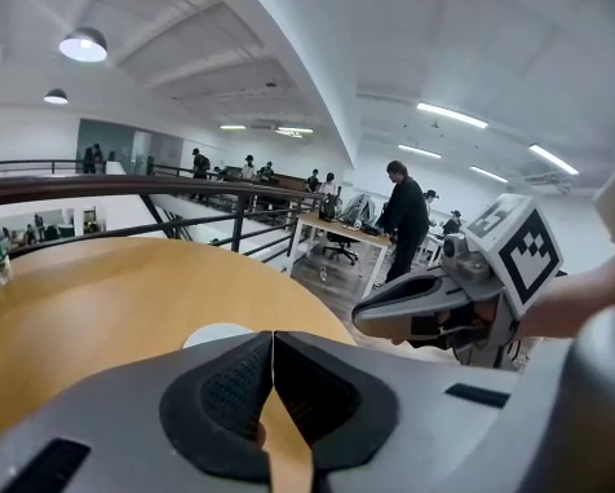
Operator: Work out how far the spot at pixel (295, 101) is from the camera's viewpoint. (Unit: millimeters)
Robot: 4324 mm
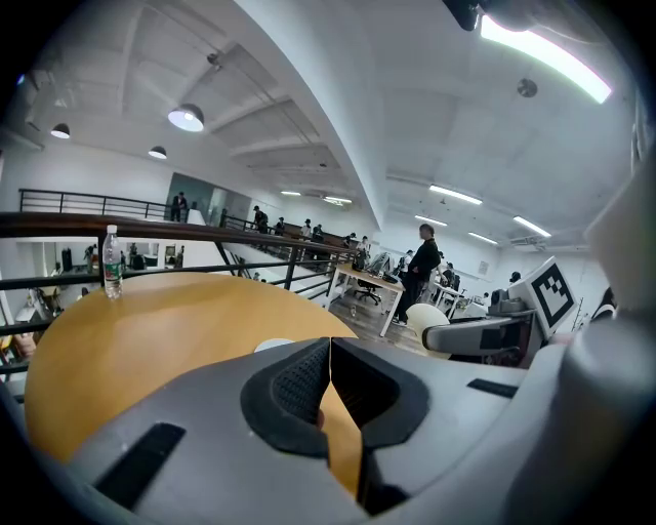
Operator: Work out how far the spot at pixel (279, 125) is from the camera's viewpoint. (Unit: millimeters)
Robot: 3006 mm
